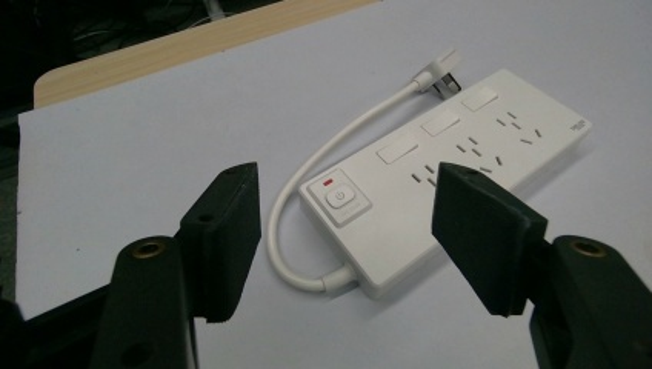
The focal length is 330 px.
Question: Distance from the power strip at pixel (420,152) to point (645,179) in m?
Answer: Approx. 0.171 m

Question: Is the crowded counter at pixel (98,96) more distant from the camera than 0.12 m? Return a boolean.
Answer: I can't find the crowded counter in this picture.

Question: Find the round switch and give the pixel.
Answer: (340,199)

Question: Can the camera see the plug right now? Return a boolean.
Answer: True

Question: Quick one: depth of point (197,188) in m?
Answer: Approx. 0.263 m

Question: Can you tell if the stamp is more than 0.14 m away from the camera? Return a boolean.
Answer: I don't see a stamp.

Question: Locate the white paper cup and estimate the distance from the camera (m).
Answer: I can't tell, because I don't see any white paper cup.

